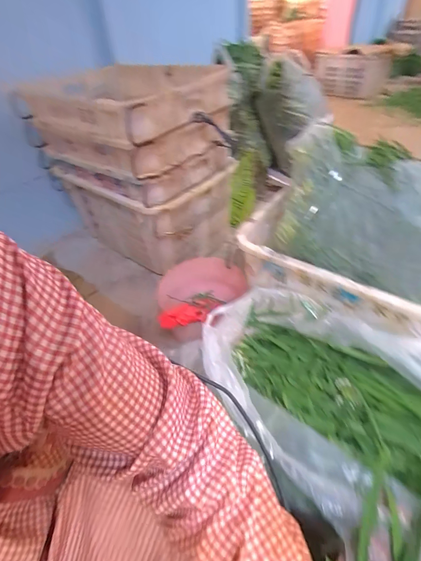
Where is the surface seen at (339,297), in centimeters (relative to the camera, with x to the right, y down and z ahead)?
(30.1, 3.8, 68.6)

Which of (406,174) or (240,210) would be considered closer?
(406,174)

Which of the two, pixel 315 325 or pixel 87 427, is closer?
pixel 87 427

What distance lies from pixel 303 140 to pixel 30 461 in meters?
0.887

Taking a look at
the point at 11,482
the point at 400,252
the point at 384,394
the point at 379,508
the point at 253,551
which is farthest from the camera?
the point at 400,252

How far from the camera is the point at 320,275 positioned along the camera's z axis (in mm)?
680

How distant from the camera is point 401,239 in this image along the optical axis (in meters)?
0.676

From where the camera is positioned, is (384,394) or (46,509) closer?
(46,509)

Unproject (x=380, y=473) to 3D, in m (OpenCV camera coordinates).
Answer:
(0.227, 0.258, 0.395)

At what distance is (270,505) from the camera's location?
0.254 meters

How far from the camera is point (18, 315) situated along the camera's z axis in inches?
7.08

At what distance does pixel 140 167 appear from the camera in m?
0.838

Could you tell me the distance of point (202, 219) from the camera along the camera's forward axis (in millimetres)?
1115

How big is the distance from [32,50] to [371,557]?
6.806ft

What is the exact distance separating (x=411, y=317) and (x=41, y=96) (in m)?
1.281

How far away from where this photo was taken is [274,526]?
24.3 centimetres

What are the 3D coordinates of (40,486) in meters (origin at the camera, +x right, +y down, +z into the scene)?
(-0.184, 0.223, 0.319)

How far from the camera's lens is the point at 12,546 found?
11.05 inches

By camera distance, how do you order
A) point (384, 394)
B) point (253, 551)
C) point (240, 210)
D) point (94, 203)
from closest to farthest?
point (253, 551)
point (384, 394)
point (94, 203)
point (240, 210)

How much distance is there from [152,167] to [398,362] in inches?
30.34

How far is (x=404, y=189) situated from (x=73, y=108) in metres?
1.012

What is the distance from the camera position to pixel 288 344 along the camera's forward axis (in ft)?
2.002

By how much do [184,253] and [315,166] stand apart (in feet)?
1.879
